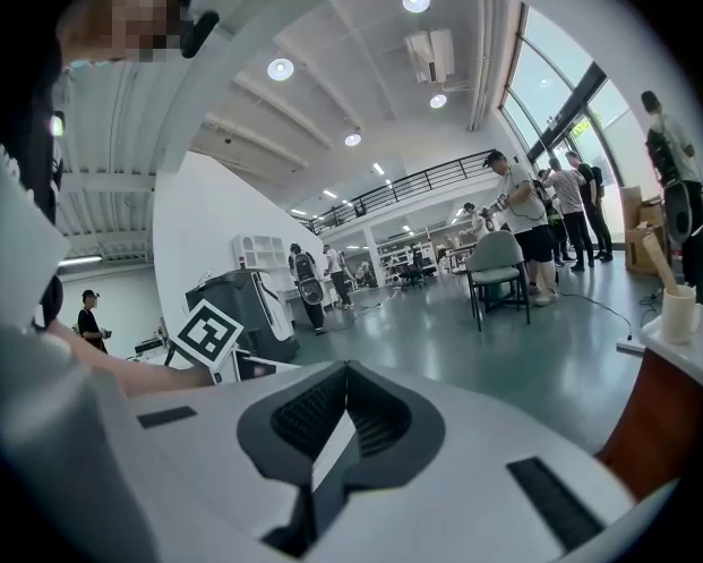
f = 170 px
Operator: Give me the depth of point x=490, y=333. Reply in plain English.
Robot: From the viewpoint of this photo, point x=490, y=333 is 113.4cm away.
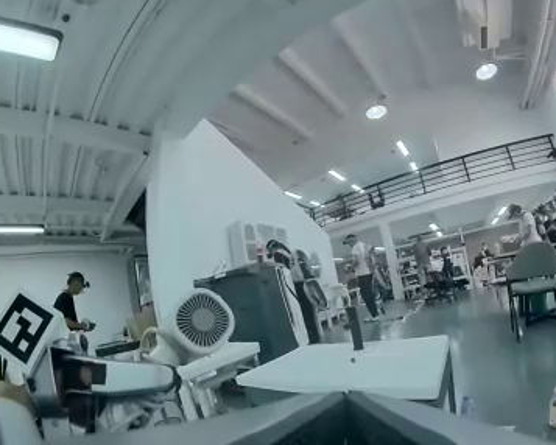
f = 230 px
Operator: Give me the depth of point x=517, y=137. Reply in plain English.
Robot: From the viewpoint of this photo, point x=517, y=137 is 404.8cm away.
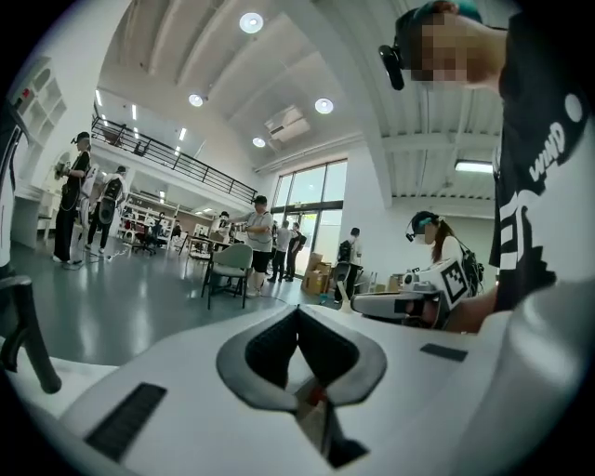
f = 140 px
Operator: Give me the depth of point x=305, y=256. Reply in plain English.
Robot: From the viewpoint of this photo, point x=305, y=256 is 471.4cm away.
